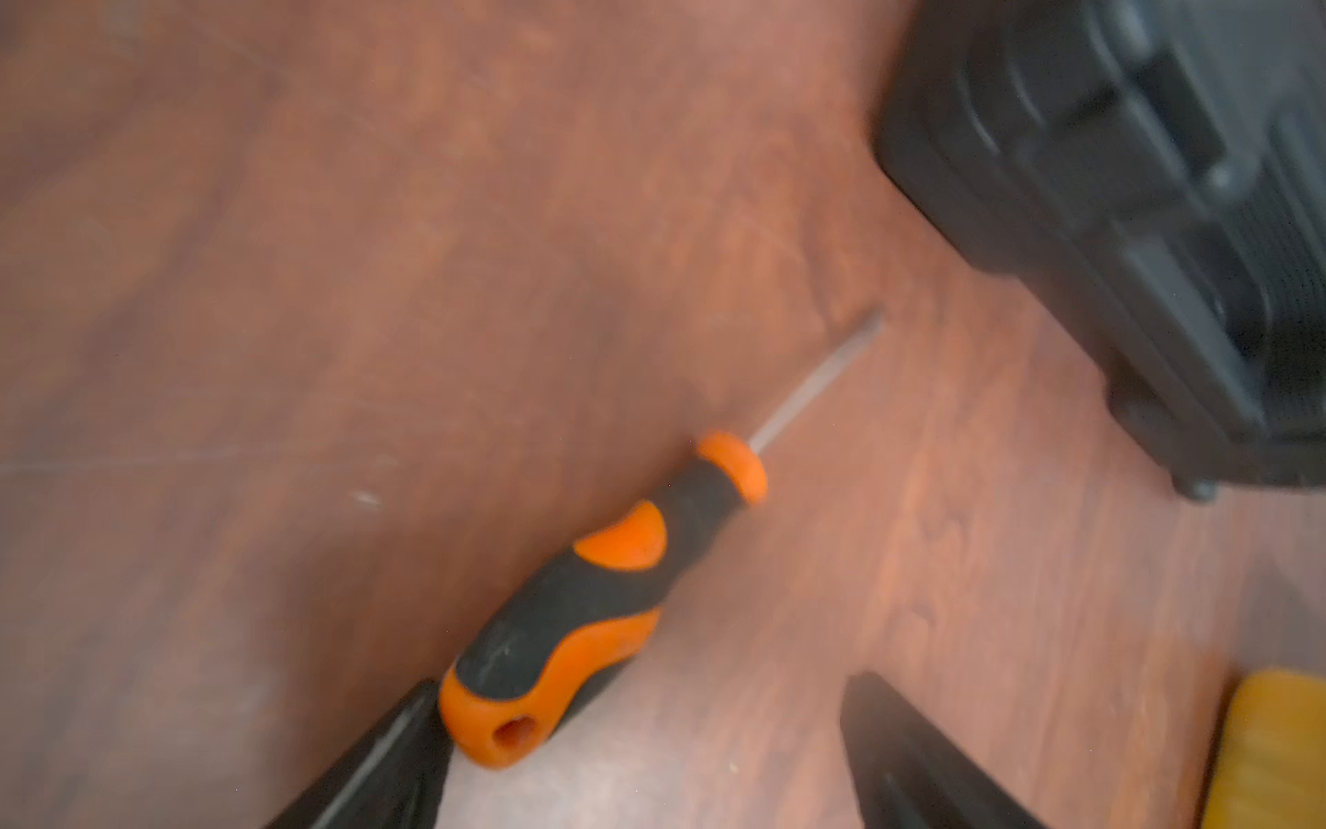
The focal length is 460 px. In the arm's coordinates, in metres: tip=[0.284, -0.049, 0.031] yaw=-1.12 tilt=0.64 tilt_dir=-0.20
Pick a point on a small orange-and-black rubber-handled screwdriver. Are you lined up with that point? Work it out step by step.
Small orange-and-black rubber-handled screwdriver: pixel (596, 596)
Spot straight below the gripper: (619, 651)
Error right in the picture ≈ -0.013 m
Error up in the picture ≈ 0.021 m
Picture right, in the arm's axes = (cos(yaw), sin(yaw)) = (cos(-1.12), sin(-1.12)) = (0.436, -0.900)
Picture up, in the arm's axes = (-sin(yaw), cos(yaw)) = (0.900, 0.436)
Move = error right × picture right + error up × picture up = -0.013 × (0.436, -0.900) + 0.021 × (0.900, 0.436) = (0.013, 0.021) m
New position = tip + move = (0.284, -0.049) + (0.013, 0.021) = (0.297, -0.028) m
Length of the move = √(0.013² + 0.021²) = 0.025 m
Lined up (within 0.02 m)? 0.025 ≥ 0.02, so no
